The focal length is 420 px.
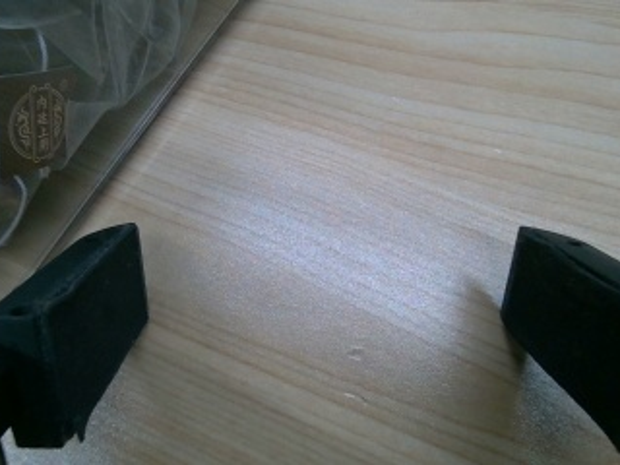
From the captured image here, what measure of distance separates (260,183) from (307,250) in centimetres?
2.4

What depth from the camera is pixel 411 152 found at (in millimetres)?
122

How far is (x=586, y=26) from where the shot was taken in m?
0.147

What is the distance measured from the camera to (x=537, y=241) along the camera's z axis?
0.267 ft

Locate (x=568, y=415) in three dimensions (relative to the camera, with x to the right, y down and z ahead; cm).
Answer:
(5.6, 3.9, 9.3)

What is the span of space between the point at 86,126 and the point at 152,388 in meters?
0.064

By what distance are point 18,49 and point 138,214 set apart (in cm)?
4.7

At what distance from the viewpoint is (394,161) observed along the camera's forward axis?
12.0 centimetres

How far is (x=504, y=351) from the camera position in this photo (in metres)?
0.098

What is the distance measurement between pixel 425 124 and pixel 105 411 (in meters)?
0.111

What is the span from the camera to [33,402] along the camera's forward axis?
0.058 m

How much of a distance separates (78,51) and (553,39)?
14.4cm

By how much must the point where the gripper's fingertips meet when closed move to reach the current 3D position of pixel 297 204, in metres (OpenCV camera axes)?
(-0.006, -0.014, 0.000)

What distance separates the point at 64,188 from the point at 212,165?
0.041 m

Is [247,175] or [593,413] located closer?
[593,413]

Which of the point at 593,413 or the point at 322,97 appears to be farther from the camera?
the point at 322,97

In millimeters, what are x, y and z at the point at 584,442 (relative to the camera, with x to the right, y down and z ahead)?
(57, 44, 91)

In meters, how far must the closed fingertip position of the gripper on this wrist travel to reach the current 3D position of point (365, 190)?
0.022

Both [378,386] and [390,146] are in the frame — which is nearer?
[378,386]

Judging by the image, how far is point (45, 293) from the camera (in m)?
0.059

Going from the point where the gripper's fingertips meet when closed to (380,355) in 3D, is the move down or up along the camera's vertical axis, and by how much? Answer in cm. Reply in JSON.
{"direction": "down", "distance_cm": 2.2}

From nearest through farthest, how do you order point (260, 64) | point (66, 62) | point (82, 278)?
point (82, 278) → point (66, 62) → point (260, 64)

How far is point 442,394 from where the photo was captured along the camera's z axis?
0.094 meters

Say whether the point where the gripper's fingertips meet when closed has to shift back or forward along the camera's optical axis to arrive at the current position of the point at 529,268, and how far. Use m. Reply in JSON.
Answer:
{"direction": "back", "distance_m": 0.029}

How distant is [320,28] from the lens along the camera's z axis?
0.143 m

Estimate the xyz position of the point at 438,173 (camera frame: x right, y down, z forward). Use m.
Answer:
(0.036, -0.016, 0.119)

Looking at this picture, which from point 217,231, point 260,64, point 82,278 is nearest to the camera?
point 82,278
